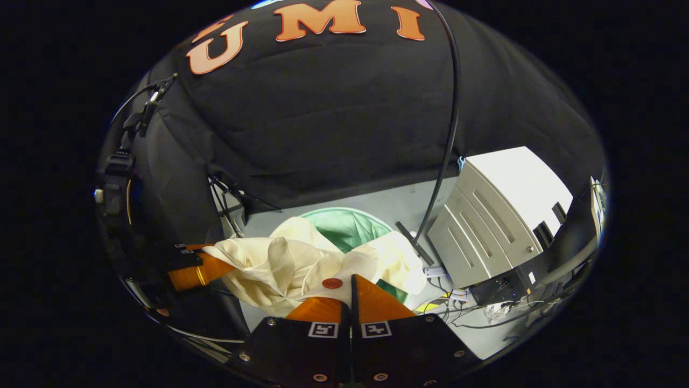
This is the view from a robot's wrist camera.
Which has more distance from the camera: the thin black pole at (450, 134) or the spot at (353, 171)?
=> spot at (353, 171)
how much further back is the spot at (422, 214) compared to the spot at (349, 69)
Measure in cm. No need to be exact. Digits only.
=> 42
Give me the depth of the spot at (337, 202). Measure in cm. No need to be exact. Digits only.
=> 112
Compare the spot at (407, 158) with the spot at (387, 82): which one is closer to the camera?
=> spot at (387, 82)
